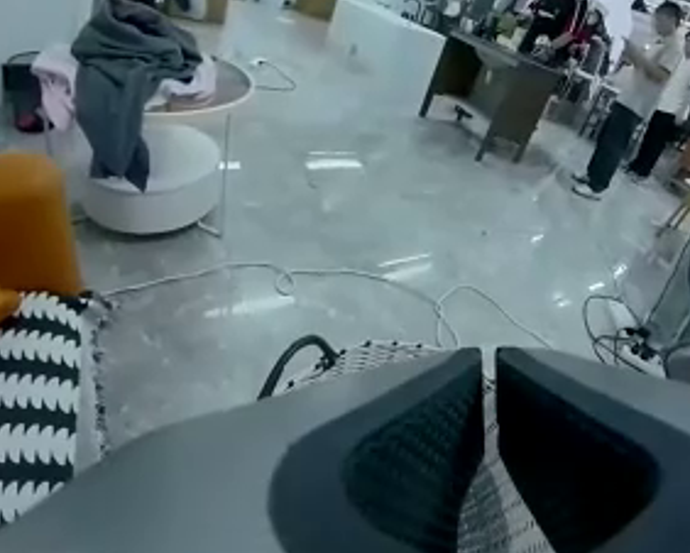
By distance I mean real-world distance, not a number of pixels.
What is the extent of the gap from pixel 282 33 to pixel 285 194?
10.342 ft

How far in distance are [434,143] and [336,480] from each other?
2.406 metres

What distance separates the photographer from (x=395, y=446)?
8.1 cm

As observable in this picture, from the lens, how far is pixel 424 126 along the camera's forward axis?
8.002 ft

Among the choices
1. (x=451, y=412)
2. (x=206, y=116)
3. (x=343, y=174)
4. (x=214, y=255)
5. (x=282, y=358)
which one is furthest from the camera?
(x=343, y=174)

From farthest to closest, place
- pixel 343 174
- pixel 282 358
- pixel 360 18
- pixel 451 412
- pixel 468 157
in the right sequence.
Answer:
pixel 360 18 → pixel 468 157 → pixel 343 174 → pixel 282 358 → pixel 451 412

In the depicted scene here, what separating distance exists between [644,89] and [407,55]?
2.014 m

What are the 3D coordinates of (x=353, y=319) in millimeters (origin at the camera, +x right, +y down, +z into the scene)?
(22, 118, 1084)

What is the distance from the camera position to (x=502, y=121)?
7.196 feet

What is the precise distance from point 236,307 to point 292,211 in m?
0.476

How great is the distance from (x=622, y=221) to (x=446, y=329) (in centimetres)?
185.7

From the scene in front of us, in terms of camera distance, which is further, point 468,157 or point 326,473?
point 468,157

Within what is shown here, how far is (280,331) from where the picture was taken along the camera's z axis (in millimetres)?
1006

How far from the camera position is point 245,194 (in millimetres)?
1395

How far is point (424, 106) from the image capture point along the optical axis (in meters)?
2.570

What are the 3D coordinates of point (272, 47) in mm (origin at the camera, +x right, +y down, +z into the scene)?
(-770, -1963, 3037)

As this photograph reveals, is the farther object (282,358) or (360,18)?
(360,18)

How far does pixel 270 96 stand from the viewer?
2.155m

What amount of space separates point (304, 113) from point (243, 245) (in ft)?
4.012

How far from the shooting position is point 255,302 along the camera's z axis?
1.057 metres

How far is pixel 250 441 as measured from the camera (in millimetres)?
79

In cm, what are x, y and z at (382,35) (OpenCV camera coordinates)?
(22.2, -220.1, 299.7)
